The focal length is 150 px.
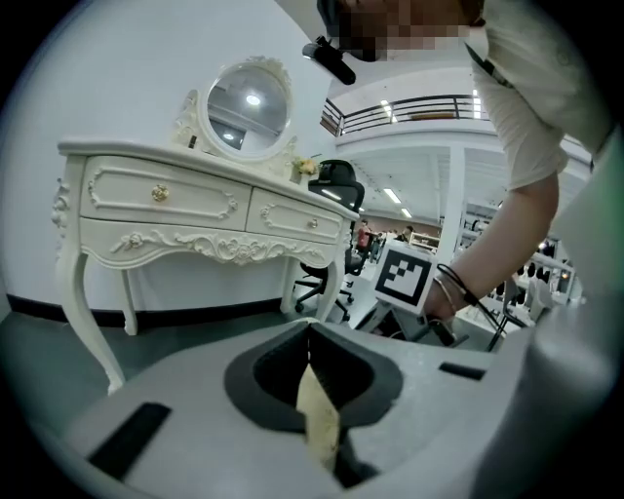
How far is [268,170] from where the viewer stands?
71.4 centimetres

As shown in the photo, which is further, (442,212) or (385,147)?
(442,212)

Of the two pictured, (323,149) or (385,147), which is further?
(323,149)

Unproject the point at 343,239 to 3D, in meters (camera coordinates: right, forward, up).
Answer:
(0.142, 0.647, 0.043)

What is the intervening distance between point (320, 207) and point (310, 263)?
0.20m

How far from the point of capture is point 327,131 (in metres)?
2.81

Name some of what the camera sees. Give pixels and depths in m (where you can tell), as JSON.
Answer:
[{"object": "white carved dressing table", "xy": [194, 210], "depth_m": 0.264}, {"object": "railed balcony", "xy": [409, 110]}, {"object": "oval mirror", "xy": [249, 108]}]

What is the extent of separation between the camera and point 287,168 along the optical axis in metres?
0.78

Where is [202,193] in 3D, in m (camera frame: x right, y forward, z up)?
(-0.238, 0.266, 0.121)

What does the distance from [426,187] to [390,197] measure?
1409 mm

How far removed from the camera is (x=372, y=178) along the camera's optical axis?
4.20 m

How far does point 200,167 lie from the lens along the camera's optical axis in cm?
23.6

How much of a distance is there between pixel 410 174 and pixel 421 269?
14.236 ft

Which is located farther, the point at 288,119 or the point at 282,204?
the point at 288,119

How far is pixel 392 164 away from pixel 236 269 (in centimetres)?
392.3

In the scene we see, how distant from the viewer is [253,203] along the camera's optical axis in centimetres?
35.9

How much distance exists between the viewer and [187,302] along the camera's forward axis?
0.62 metres

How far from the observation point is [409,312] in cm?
13.4
